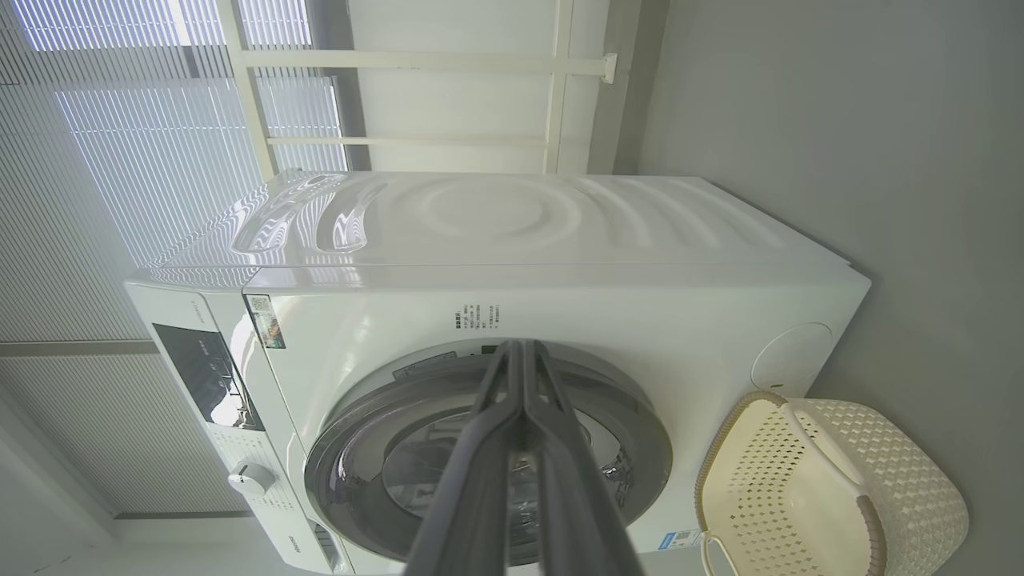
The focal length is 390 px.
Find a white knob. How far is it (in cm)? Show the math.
Pixel: (251, 481)
Endpoints: (235, 467), (268, 489)
Size in the image = sqrt((268 - 235)^2 + (489 - 467)^2) = 40 px
Real size ≈ 5.3 cm
Distance from the camera = focal length * real size / size in the image = 390 * 5.3 / 40 = 51.7 cm
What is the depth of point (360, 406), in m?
0.416
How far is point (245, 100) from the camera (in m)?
0.931
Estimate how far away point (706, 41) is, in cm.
77.6
